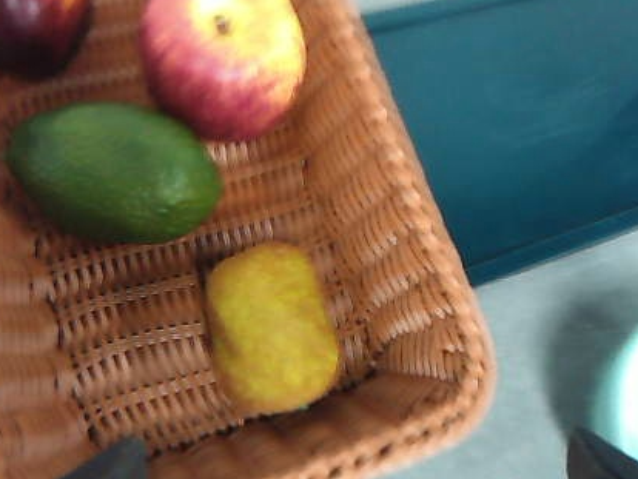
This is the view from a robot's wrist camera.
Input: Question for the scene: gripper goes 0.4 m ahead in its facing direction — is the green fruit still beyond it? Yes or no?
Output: No.
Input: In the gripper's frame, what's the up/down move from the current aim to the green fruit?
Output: 0.017 m up.
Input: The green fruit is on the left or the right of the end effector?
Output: Left.
